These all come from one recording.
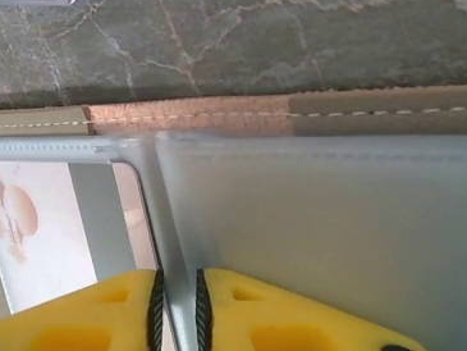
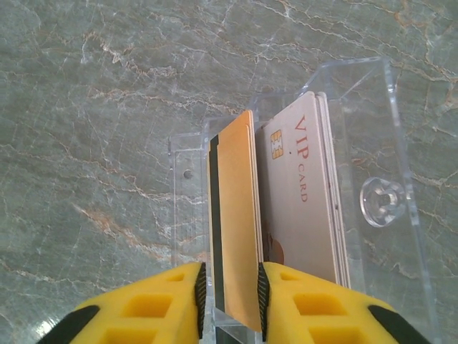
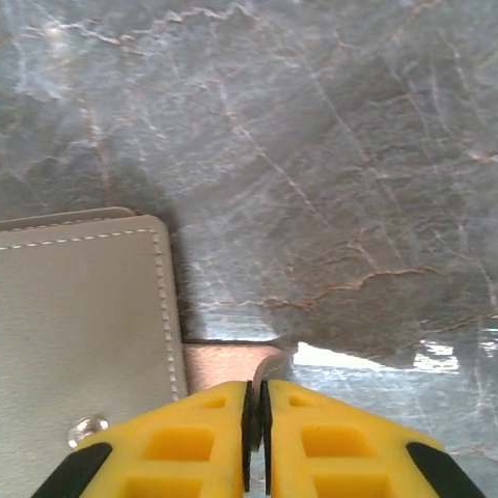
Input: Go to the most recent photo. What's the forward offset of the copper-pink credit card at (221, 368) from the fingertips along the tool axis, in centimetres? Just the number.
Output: 1.9
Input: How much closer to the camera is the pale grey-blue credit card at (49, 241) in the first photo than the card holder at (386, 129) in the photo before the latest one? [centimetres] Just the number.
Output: 8.2
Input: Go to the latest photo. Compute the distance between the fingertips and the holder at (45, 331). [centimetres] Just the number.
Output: 5.5
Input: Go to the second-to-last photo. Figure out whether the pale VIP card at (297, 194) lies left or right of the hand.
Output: right
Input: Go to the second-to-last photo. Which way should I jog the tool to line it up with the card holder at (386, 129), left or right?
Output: right
